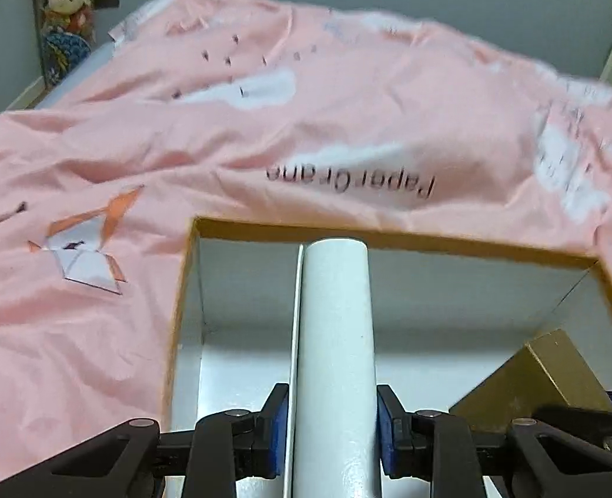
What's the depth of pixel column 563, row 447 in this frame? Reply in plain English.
Along the camera's viewing axis, pixel column 563, row 447 is 7.5 centimeters out.

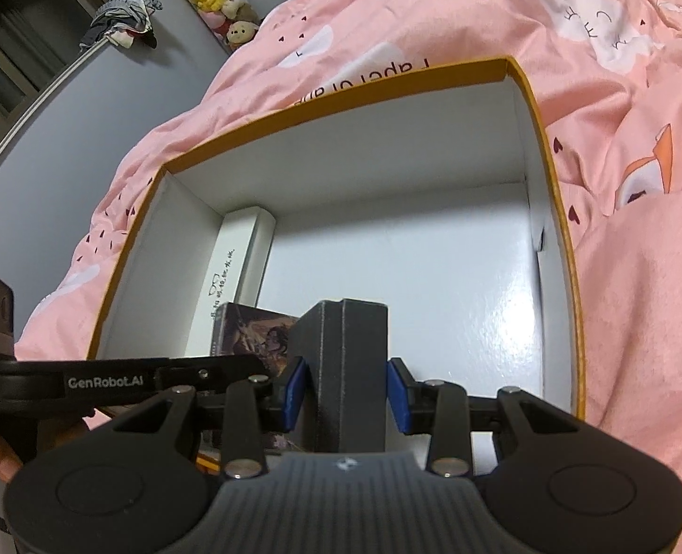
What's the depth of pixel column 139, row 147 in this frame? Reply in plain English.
Along the camera's viewing axis, pixel column 139, row 147 is 54.1 centimeters out.

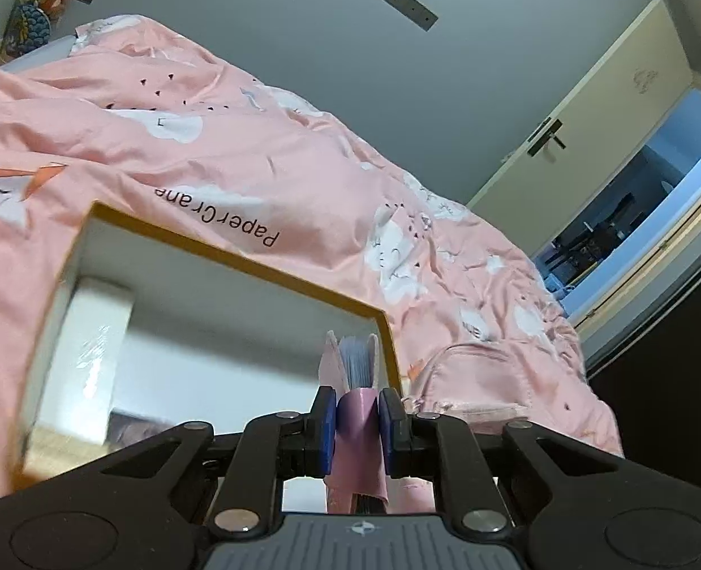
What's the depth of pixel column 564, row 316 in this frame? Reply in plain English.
Along the camera's viewing axis, pixel column 564, row 316 is 114.6 centimeters out.

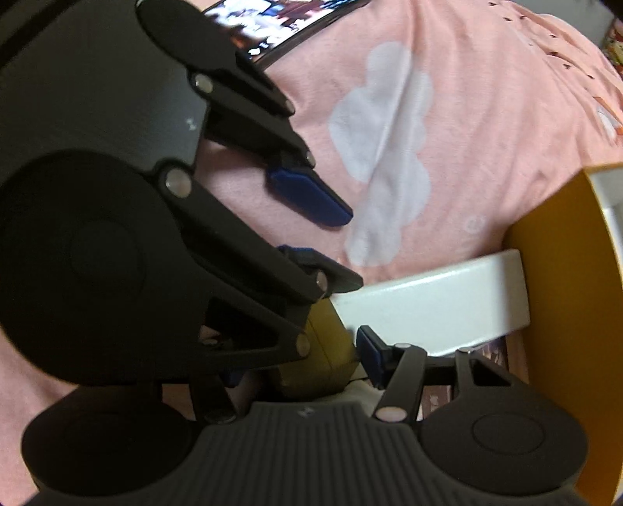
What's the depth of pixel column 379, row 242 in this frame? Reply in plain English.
Along the camera's viewing axis, pixel column 379, row 242 is 18.8 centimeters out.

